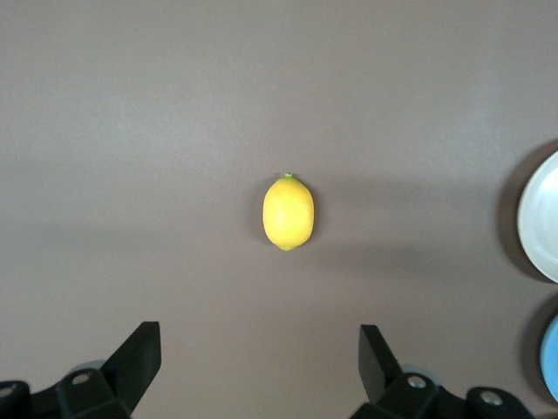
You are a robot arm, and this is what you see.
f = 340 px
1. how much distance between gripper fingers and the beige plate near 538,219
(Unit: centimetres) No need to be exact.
approx. 44 cm
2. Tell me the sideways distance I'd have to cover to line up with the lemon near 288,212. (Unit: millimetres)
right: 17 mm
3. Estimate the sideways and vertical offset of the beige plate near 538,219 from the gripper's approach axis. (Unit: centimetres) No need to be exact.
right: 34 cm / up: 3 cm
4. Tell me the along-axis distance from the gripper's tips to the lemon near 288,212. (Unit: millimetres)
approx. 231 mm
